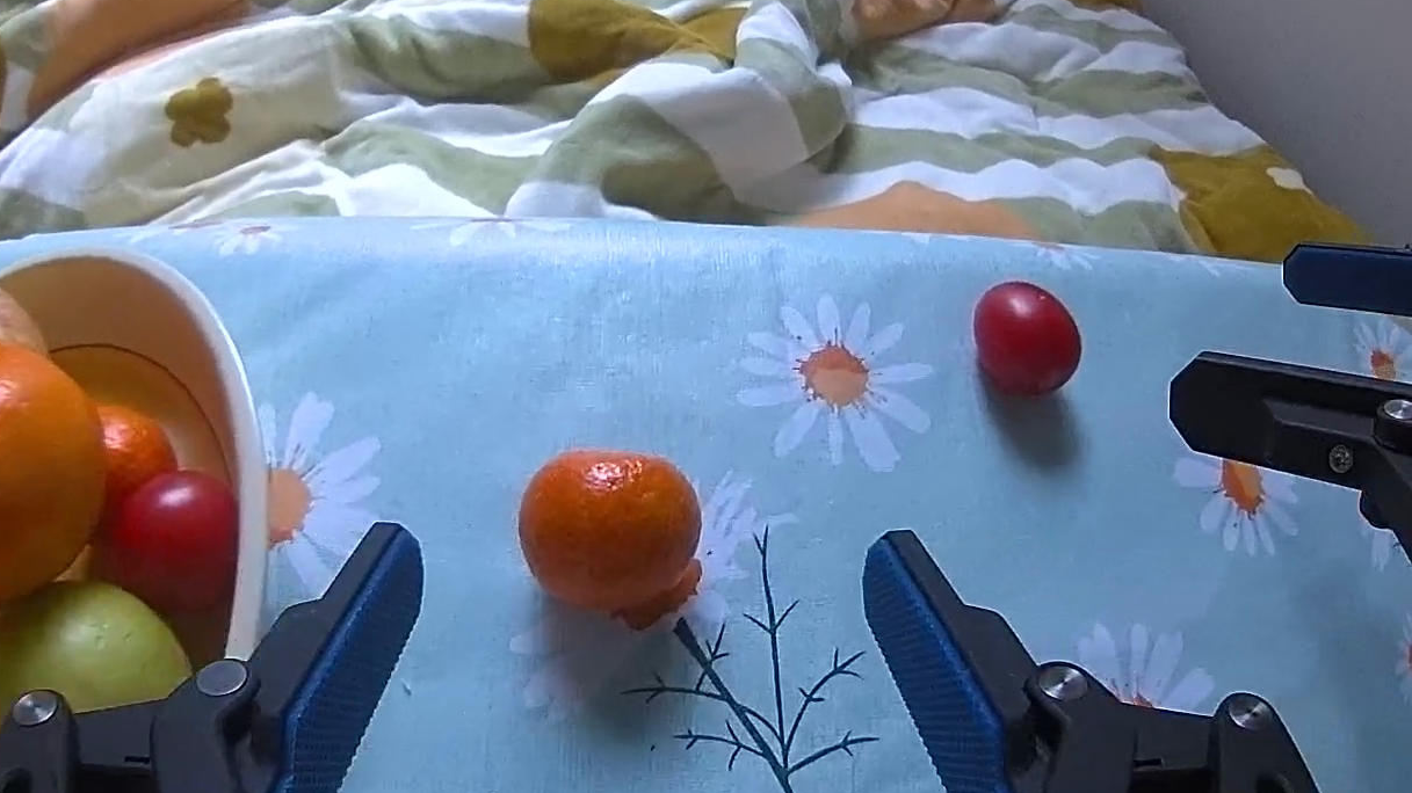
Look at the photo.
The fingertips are 34 millimetres off the table.
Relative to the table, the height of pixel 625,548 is 28 millimetres.
